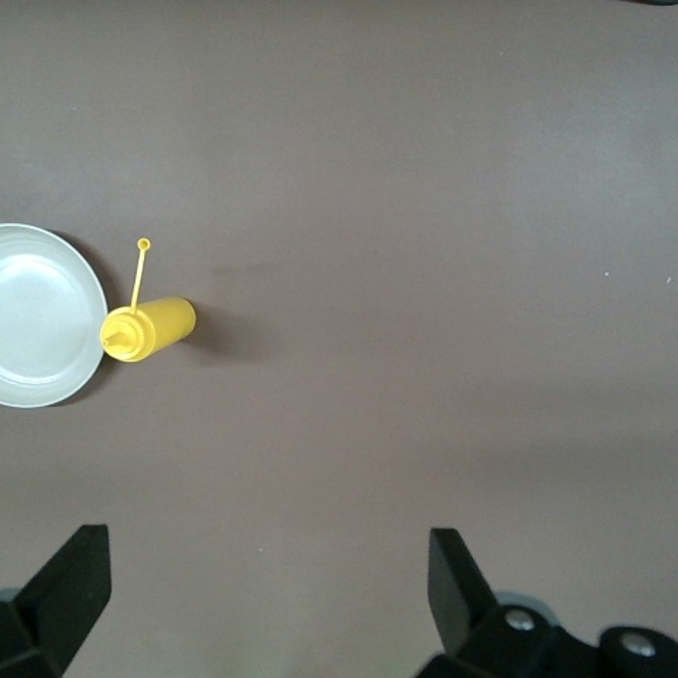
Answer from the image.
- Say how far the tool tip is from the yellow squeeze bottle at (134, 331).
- About 33.1 centimeters.
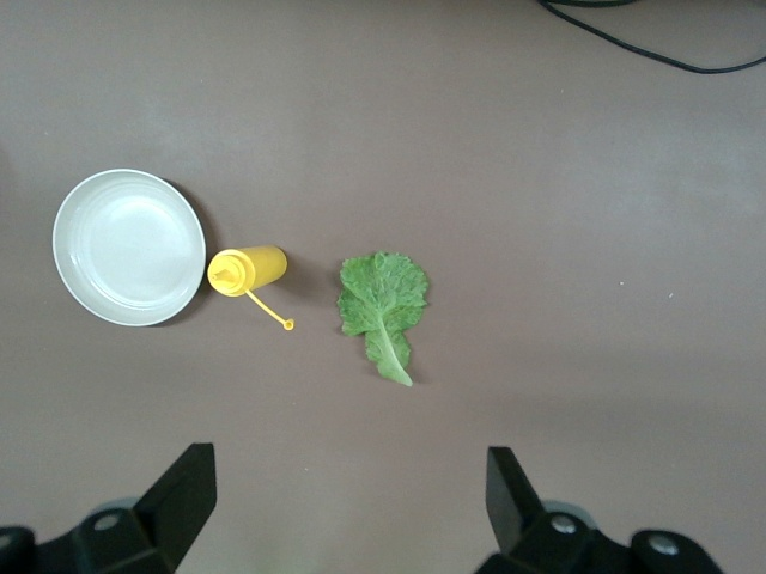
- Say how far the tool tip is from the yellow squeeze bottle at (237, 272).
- About 33.9 centimeters.
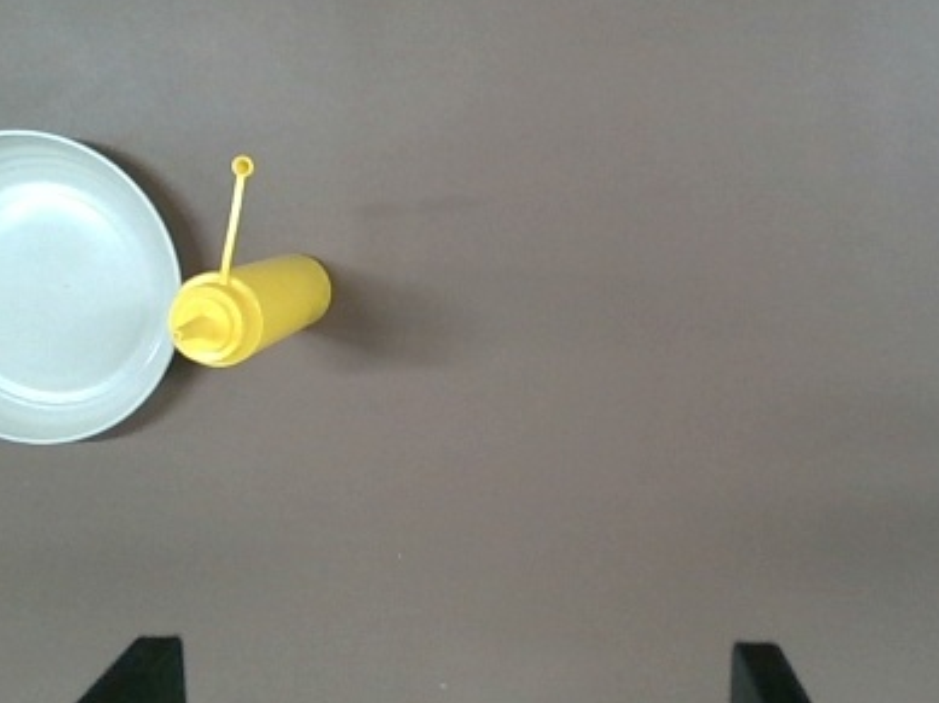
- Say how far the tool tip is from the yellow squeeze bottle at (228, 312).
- About 33.1 centimeters.
